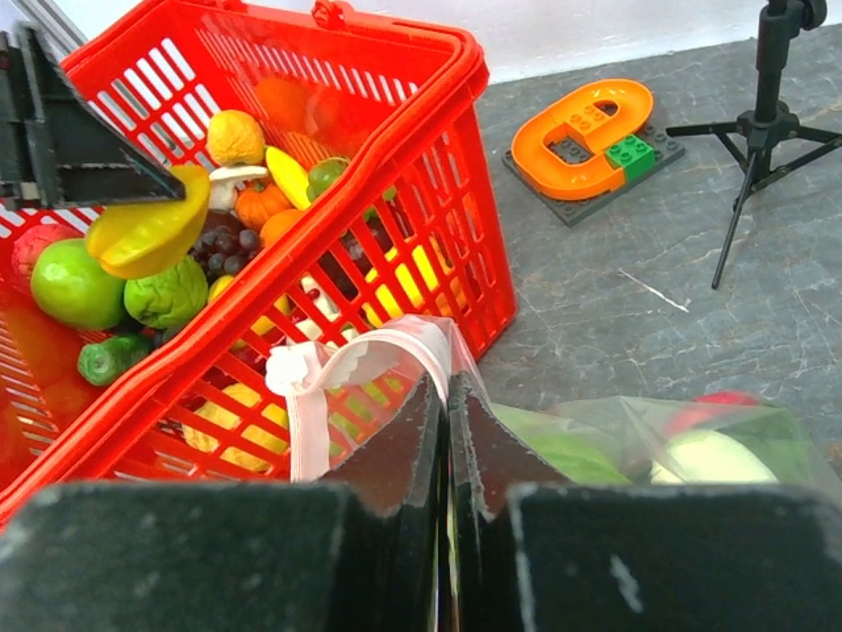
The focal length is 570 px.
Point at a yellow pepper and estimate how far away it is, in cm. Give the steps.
Pixel: (141, 236)
Endpoints: (99, 261), (208, 194)
Size in pixels = sqrt((208 - 99)^2 + (261 - 194)^2) = 128 px
Real size: about 8.1 cm
Distance from the camera = focal length * real size / size in pixels = 570 * 8.1 / 128 = 36.1 cm
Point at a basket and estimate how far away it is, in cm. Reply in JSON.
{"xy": [358, 84], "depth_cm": 39.5}
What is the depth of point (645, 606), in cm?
2.9
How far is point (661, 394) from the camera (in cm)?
40.2
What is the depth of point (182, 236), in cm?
38.2
